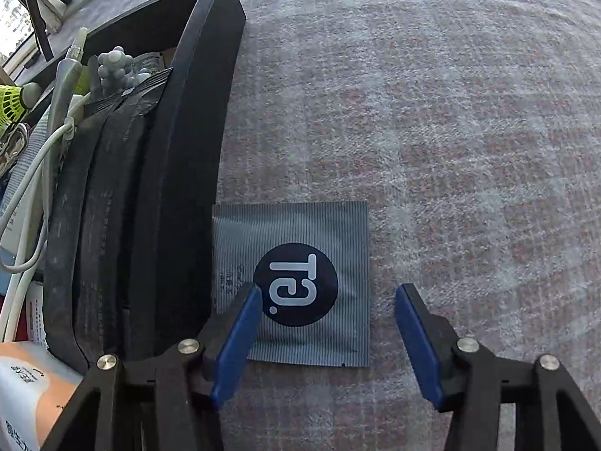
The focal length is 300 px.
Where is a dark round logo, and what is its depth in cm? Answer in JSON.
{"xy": [295, 278], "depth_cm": 12.6}
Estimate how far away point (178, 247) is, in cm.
10.6
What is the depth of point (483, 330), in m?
0.11
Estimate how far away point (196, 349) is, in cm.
7.2
